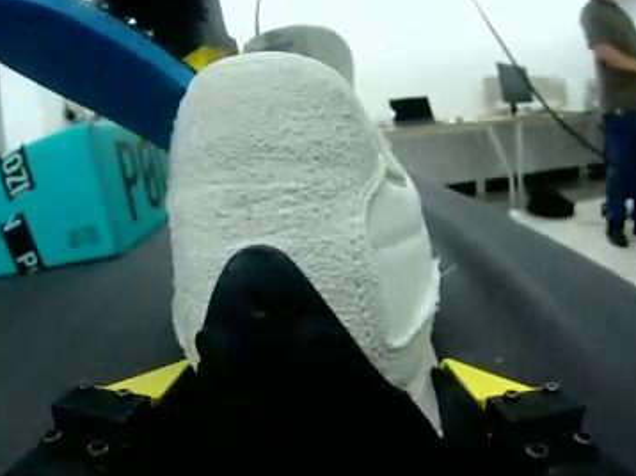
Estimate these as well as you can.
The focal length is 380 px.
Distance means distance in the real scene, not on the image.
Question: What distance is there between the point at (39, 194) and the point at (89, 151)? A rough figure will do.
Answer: 9 cm

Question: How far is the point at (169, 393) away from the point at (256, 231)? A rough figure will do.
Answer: 5 cm

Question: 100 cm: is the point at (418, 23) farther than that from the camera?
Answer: yes

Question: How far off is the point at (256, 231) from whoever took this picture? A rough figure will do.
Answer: 8 cm

